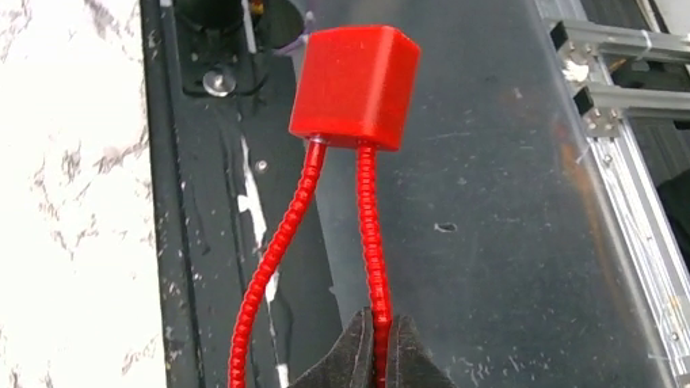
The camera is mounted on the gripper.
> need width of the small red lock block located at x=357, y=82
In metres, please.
About 0.032 metres across.
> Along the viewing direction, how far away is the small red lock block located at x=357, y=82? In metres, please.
I'd estimate 0.139 metres.
